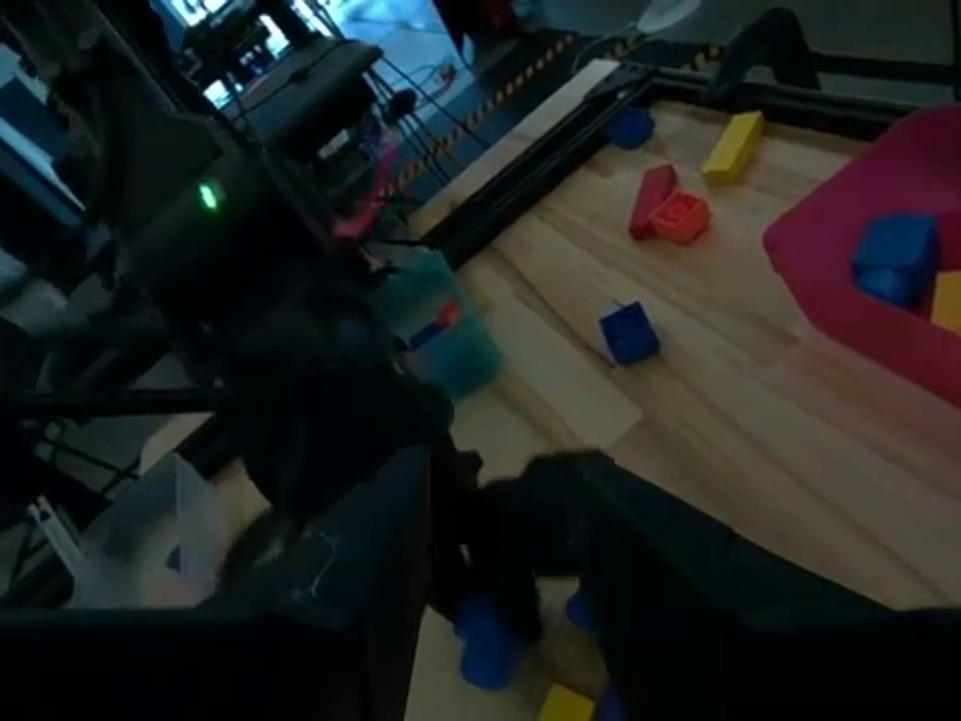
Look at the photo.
How far ahead of the fingertips, in the direction they point, is the orange cube at (681, 219)?
40.0 centimetres.
So is the orange cube at (681, 219) left of the fingers, or right of them?
Right.
